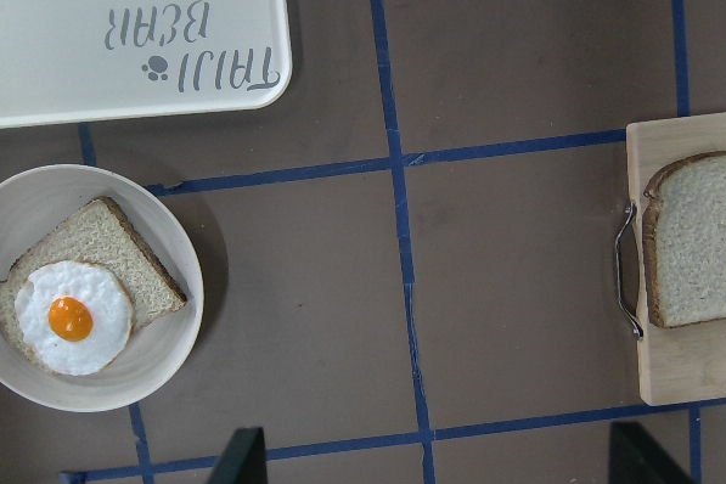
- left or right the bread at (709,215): right
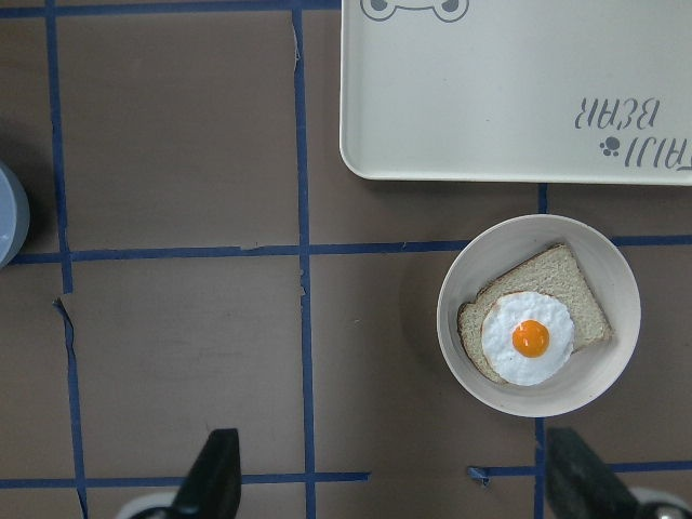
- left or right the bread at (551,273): right
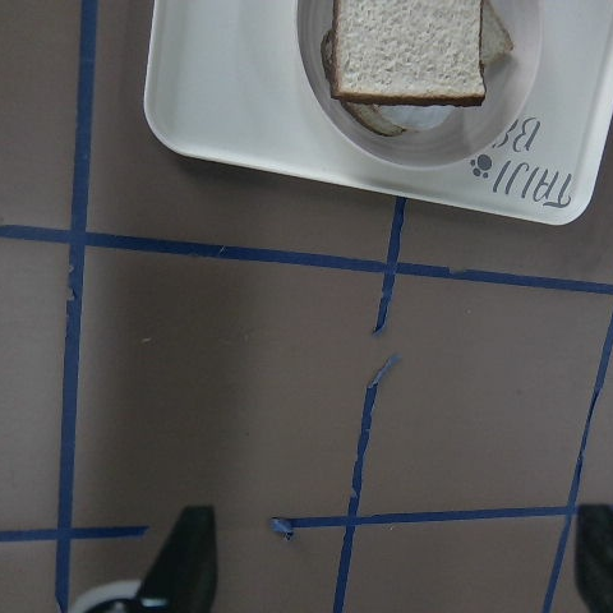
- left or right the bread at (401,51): right
